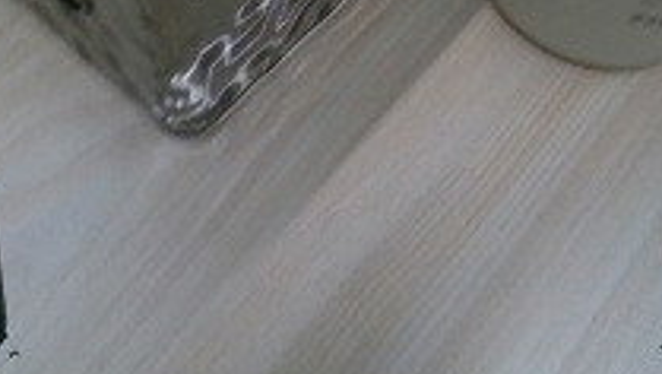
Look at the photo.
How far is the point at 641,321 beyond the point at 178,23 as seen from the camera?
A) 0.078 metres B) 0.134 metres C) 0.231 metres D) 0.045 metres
D
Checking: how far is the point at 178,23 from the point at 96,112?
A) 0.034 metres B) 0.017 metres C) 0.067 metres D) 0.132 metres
C
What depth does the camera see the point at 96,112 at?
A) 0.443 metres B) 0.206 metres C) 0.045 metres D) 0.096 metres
B
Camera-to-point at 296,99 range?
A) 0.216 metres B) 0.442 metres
A
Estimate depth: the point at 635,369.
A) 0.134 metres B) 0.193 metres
B
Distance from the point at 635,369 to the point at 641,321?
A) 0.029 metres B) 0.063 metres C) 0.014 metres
C
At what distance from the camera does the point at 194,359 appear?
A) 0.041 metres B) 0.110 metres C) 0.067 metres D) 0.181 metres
D
